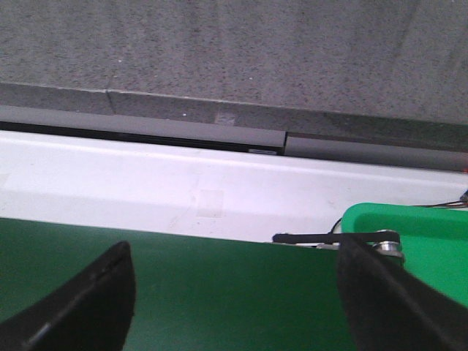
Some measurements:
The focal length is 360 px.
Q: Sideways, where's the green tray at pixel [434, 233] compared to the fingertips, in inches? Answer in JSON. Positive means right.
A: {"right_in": 8.8}
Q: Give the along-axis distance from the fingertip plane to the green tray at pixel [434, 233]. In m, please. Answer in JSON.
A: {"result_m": 0.262}
